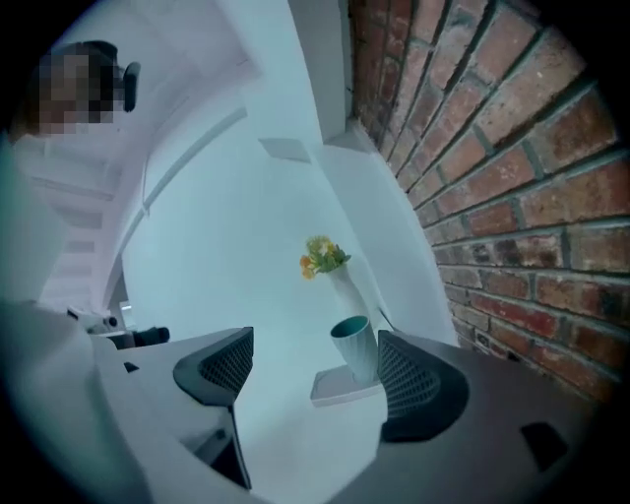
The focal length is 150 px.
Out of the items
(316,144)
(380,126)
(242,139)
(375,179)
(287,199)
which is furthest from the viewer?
(242,139)

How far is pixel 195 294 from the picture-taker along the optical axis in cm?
73.0

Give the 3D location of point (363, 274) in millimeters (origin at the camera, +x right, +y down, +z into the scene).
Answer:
(160, 68, 471)

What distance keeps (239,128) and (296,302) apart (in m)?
1.087

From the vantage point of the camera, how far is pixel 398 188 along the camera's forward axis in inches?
15.82

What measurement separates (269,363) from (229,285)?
0.449m

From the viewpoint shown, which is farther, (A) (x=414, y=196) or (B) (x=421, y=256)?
(B) (x=421, y=256)

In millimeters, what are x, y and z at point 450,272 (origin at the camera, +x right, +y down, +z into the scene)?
(362, 50, 314)

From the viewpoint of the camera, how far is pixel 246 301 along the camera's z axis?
669 mm

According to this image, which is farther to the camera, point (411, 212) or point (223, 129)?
point (223, 129)

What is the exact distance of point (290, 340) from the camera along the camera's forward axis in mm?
626

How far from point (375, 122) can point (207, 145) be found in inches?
42.61

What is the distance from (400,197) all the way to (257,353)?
0.922 m

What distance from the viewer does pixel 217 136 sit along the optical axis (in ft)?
2.448

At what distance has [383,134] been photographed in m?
0.332

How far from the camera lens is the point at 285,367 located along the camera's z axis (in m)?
0.626

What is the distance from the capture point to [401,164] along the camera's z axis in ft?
1.118

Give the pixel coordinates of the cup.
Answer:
(355, 346)
